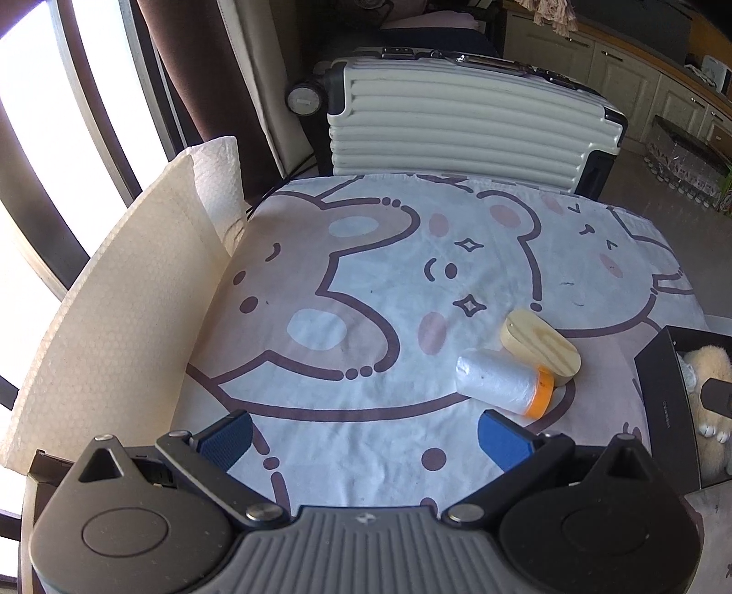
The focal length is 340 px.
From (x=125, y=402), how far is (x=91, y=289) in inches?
4.45

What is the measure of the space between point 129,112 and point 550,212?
0.645 meters

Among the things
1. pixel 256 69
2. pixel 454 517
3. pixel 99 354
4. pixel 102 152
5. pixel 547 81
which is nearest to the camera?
pixel 454 517

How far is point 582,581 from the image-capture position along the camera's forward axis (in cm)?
3.6

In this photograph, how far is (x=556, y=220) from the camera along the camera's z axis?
1.464 feet

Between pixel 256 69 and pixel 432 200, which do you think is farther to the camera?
pixel 432 200

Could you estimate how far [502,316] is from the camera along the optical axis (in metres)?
0.356

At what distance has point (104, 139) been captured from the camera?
0.279 m

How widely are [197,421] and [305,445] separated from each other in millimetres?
123

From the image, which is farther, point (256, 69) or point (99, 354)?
point (256, 69)

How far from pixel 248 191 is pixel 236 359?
12.61 inches

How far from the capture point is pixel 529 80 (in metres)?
0.366

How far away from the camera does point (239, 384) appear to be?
337 millimetres

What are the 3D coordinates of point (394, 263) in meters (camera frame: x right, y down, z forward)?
(0.033, -0.086, 0.404)

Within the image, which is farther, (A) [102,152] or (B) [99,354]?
(A) [102,152]

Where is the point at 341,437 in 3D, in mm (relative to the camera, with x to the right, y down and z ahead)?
(-22, 91, 299)

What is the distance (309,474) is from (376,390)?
0.100 meters

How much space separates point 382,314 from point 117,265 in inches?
11.04

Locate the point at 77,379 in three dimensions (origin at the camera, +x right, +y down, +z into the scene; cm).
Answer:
(-24.8, 3.8, 21.5)

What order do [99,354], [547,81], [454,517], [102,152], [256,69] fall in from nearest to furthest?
[454,517] < [99,354] < [102,152] < [256,69] < [547,81]

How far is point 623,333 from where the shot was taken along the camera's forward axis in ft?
1.108

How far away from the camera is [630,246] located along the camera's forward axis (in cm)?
42.4

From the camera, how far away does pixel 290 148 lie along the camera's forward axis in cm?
48.3
